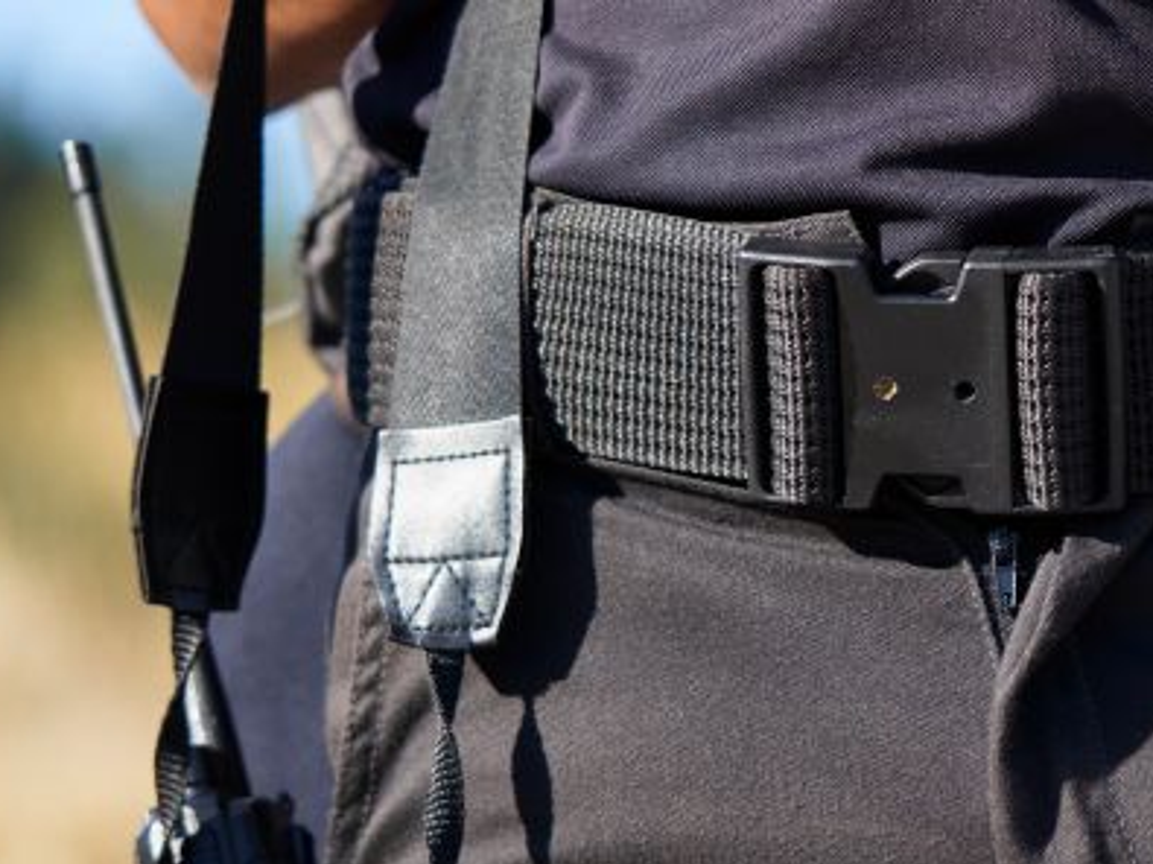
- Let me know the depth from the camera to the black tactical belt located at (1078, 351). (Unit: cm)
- Looks like 97.9 centimeters.
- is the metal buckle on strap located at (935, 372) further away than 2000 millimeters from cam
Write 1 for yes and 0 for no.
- 0
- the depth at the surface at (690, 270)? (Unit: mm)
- About 1010 millimeters from the camera.
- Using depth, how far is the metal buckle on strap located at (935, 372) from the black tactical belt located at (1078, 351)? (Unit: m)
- About 0.033 meters.
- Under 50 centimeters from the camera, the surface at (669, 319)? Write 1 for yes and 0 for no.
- 0
